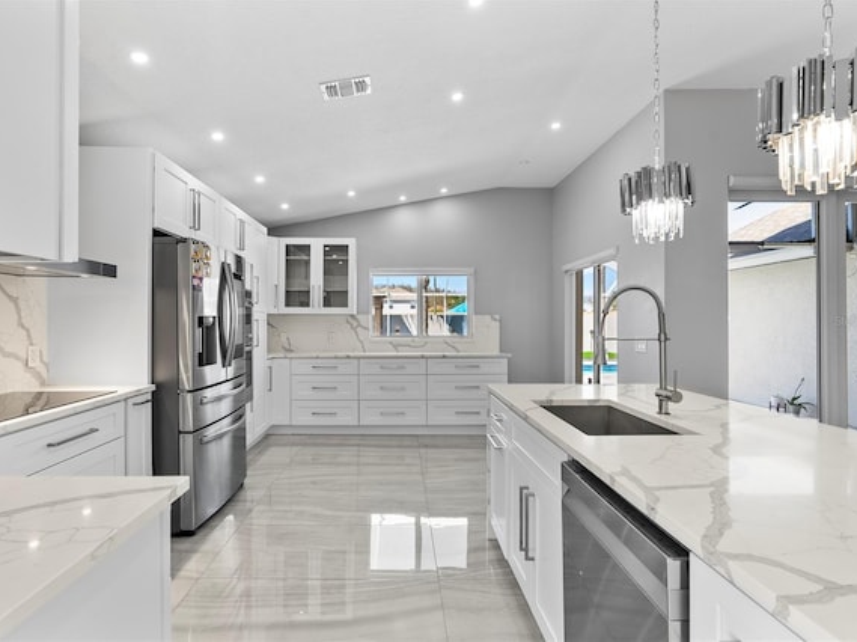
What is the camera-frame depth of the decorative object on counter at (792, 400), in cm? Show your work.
Opposite edges: (768, 406), (805, 383)
True span across the line of sight ~ 32.7 cm
Span in pixels = sqrt((805 - 768)**2 + (406 - 383)**2) = 44 px
Focal length ~ 500 px
Depth = focal length * true span / span in pixels = 500 * 32.7 / 44 = 371.6 cm
